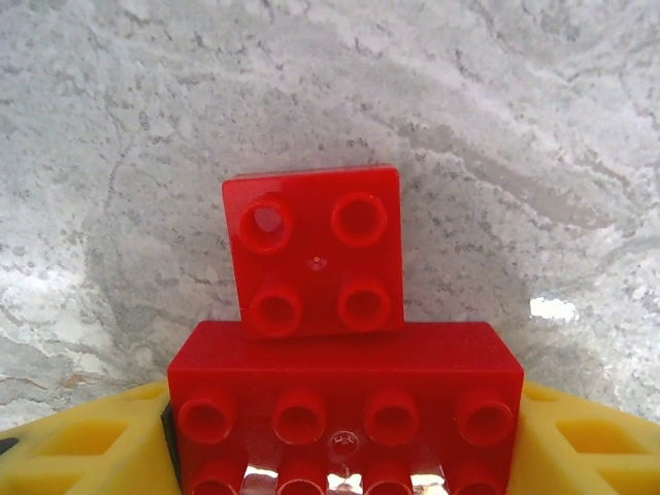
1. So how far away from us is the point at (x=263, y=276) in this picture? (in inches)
approximately 3.0 inches
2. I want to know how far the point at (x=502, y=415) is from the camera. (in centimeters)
approximately 6.9 centimeters
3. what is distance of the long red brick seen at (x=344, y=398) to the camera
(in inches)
approximately 2.9 inches
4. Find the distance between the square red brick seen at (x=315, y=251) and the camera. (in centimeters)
approximately 7.4 centimeters
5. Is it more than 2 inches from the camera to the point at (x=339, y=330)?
yes
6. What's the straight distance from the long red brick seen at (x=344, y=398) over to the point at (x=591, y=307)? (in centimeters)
approximately 5.8 centimeters
